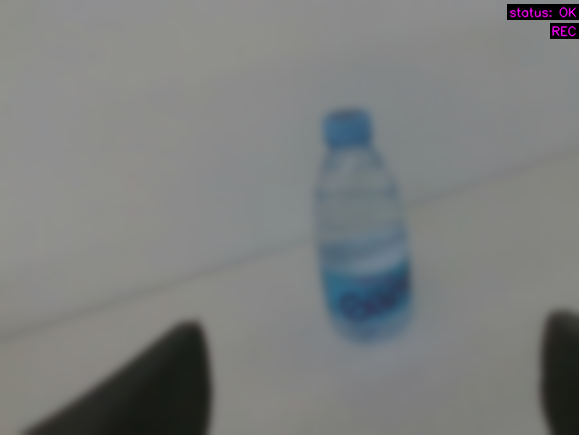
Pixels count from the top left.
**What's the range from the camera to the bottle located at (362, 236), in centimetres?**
36.1

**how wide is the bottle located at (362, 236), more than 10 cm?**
No.

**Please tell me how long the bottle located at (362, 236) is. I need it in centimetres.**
16.7

